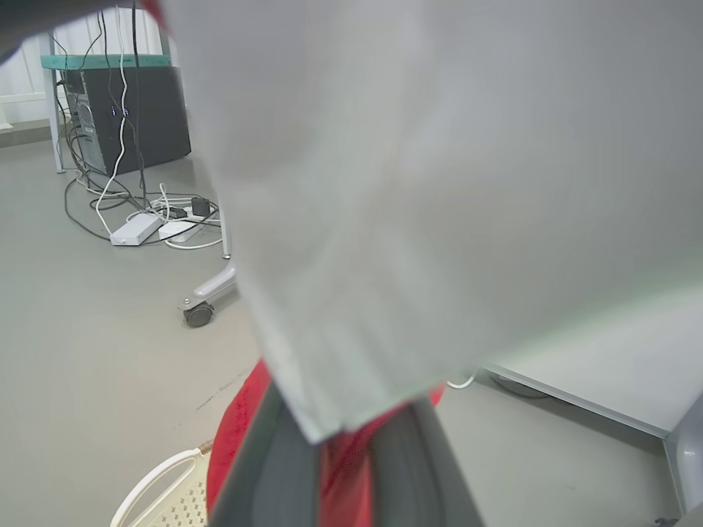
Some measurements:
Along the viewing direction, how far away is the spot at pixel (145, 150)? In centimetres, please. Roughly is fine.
It's about 171 centimetres away.
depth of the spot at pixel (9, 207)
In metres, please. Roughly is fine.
That's 1.33 metres.
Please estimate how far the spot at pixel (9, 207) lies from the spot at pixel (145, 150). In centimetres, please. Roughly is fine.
Best guess: 60 centimetres.
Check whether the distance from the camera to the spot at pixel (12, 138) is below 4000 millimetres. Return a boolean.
True
